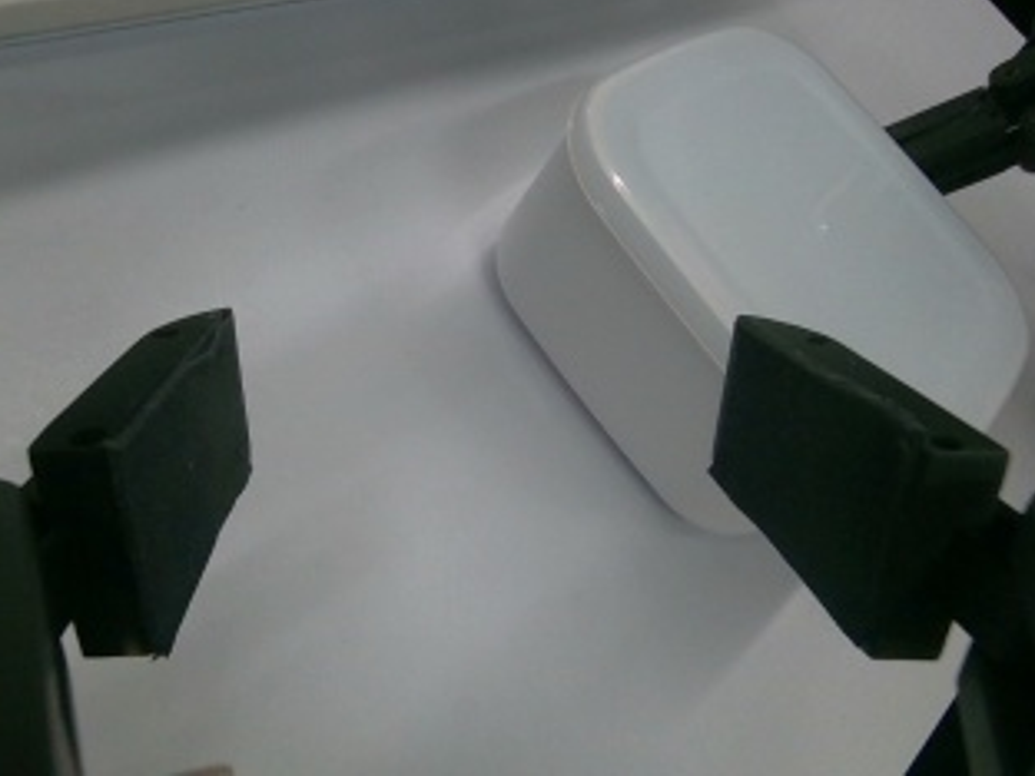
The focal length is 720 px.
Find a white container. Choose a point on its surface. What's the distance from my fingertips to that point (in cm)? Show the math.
Where the fingertips would meet: at (466, 347), depth ≈ 10.8 cm
White container: at (731, 200), depth ≈ 17.6 cm
Forward = object depth - fingertip depth = 17.6 - 10.8 = 6.8 cm
Right of the fingertips ≈ 6.8 cm
Down from the fingertips ≈ -3.9 cm
Straight-line distance = √(forward² + right² + down²) = √(6.8² + 6.8² + (-3.9)²) = 10.4 cm
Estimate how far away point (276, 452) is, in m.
0.171
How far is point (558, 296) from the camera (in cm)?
19.6
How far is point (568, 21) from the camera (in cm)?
29.0
